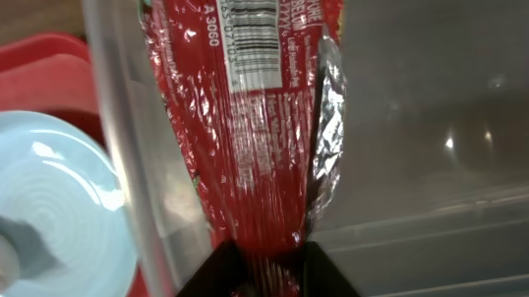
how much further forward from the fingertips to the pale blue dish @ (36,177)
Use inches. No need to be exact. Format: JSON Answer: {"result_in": 6}
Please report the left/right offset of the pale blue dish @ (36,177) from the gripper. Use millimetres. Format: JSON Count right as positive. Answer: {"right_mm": -188}
